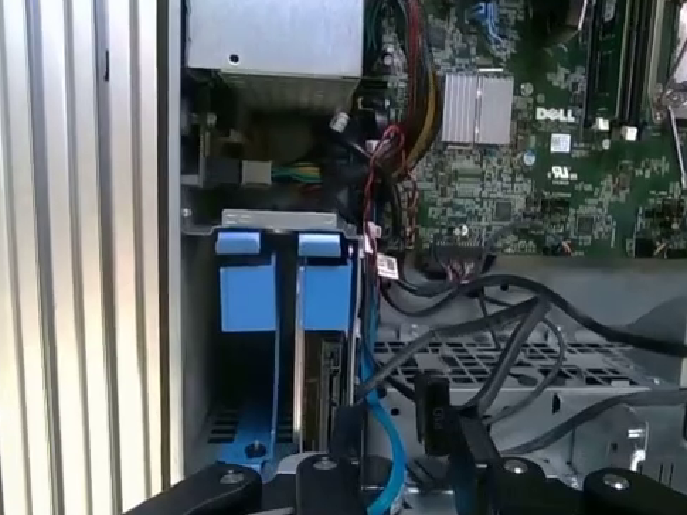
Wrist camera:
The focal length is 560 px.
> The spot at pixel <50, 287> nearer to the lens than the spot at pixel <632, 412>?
No
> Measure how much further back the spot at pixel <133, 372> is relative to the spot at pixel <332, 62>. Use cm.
17.0 cm
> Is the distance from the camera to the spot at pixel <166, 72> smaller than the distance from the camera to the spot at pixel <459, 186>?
Yes
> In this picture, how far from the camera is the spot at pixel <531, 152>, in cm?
35.2 cm
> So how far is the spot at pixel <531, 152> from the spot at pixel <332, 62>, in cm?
19.5 cm
